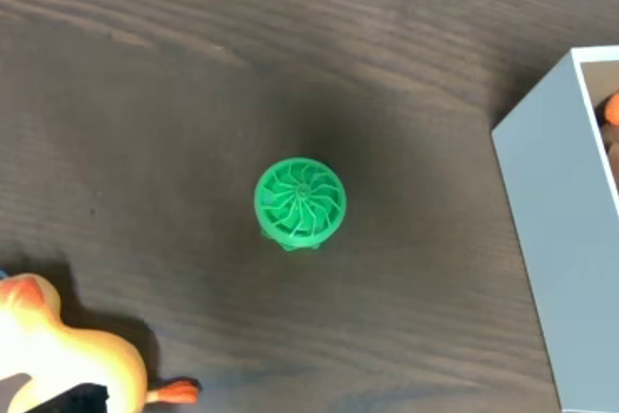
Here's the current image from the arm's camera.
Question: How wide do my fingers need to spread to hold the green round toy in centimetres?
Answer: It's about 5.1cm across.

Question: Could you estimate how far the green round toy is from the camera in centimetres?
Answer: Around 30.0cm.

